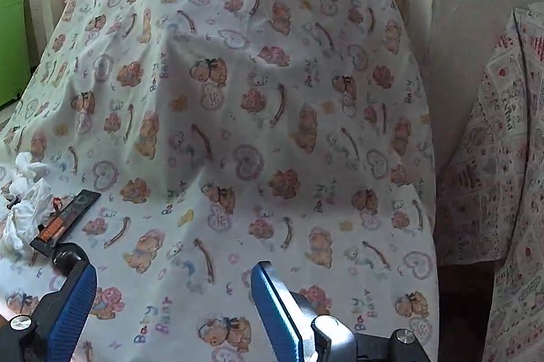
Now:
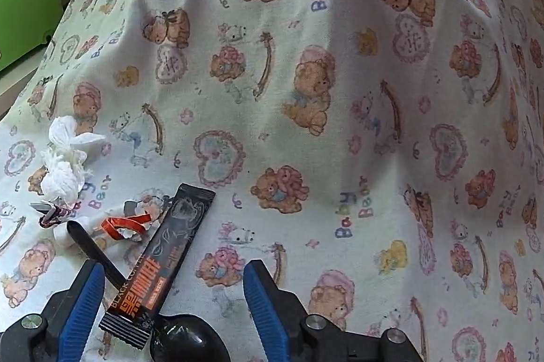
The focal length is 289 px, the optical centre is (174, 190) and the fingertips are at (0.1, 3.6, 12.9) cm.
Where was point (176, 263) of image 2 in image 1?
[71, 222]
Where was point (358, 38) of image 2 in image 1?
[172, 103]
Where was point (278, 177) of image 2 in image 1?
[134, 184]
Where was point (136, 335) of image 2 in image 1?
[46, 250]
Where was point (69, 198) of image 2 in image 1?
[24, 195]
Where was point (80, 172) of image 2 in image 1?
[31, 183]
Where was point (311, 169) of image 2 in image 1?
[150, 179]
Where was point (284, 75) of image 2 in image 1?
[136, 127]
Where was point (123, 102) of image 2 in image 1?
[58, 145]
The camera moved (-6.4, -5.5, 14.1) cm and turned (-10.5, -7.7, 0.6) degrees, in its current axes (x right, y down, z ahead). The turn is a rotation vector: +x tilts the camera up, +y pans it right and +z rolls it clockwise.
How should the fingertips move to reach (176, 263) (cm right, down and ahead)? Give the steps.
Same point in image 1: (71, 222)
Lens distortion: small
Without the rotation = (71, 222) rotated by (10.5, 7.7, -0.6) degrees = (113, 169)
Parallax in y = 169 - 263 = -94 px
Pixels from centre = 169 - 190 = -21 px
Depth = (focal length × move down - pixels from centre × move ahead) / parallax = (289 × (-5.5) - (-21) × 14.1) / (-94) = (-1589.5 - (-296.1)) / (-94) = -1293.4 / (-94) = 13.8 cm
Right of the camera = (x - centre x) × depth / focal length = (176 - 174) × 13.8 / 289 = 0.1 cm
Down from the camera = (y - centre y) × depth / focal length = (263 - 190) × 13.8 / 289 = 3.5 cm
Offset = (right, down, depth) - fingertips = (0.1, 3.5, 13.8) - (0.1, 3.6, 12.9) = (0.0, -0.1, 0.9) cm
Between the fingers? maybe
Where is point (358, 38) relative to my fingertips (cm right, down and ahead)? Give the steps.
Same point in image 1: (172, 103)
Lens distortion: too large to triangulate
Estimated depth ≈ 11.5 cm
Right of the camera ≈ 9.8 cm
Down from the camera ≈ -8.2 cm
Offset = (right, down, depth) - fingertips = (9.8, -8.2, 11.5) - (0.1, 3.6, 12.9) = (9.7, -11.8, -1.4) cm
Between the fingers? no
